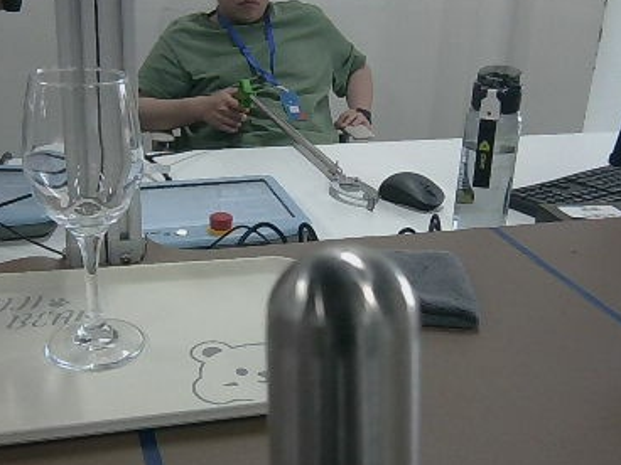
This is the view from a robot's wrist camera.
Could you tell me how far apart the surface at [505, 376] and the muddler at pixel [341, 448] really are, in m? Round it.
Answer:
My estimate is 0.49m.
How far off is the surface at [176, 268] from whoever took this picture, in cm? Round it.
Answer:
I'd estimate 68cm.
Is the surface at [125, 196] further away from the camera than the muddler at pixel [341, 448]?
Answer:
yes
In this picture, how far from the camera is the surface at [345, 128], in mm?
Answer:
Its depth is about 2175mm.
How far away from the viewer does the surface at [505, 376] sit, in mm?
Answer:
The camera is 559mm from the surface at [505, 376].
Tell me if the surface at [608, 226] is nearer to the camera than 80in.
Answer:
yes
